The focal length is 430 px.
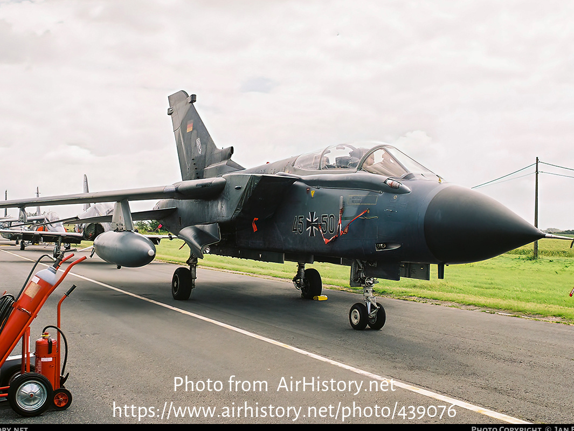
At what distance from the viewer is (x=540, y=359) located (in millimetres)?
5955

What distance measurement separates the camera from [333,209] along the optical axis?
765cm

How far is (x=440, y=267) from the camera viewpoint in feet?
22.4

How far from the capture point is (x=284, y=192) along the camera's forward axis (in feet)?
28.5

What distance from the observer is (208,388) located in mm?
4524

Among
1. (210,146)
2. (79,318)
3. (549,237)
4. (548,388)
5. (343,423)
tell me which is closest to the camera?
(343,423)

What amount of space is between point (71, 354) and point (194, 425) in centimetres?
302

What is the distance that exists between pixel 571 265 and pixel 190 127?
21625mm

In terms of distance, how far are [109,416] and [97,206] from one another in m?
27.3

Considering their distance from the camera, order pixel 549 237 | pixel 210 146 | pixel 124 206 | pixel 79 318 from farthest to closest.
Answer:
pixel 210 146 → pixel 124 206 → pixel 79 318 → pixel 549 237

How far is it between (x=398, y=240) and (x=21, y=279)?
14182 millimetres

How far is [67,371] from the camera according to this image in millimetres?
5049

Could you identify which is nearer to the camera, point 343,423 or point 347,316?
point 343,423

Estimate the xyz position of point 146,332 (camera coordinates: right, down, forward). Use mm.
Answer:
(-2361, 1954, 7191)

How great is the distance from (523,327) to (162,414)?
7.07 meters

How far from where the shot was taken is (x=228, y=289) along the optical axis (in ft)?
43.4

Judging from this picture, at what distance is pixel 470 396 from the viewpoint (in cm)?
443

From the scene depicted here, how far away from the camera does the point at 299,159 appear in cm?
902

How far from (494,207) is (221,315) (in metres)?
5.54

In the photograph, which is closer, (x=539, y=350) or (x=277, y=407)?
(x=277, y=407)

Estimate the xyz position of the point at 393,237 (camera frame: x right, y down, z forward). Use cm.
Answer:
(165, 34, 663)

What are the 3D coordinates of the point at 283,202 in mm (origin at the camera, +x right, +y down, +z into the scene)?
(-66, -266, 8819)

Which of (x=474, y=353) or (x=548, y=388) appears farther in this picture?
(x=474, y=353)
